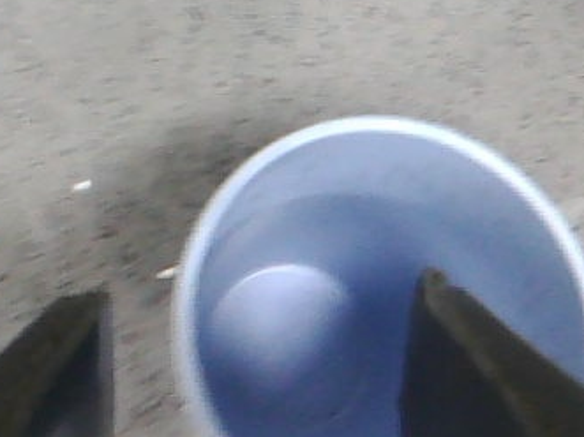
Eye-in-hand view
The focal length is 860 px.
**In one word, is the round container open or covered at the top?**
Open

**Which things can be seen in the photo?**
A blue round container with a pale rim, two dark gripper fingers, a speckled grey-brown surface and a couple of small white bits.

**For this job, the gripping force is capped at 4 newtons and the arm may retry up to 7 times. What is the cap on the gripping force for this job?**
4 newtons

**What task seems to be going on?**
Possibly grasping a cup-like container by its side

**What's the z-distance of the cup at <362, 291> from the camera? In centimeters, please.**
24.5 cm

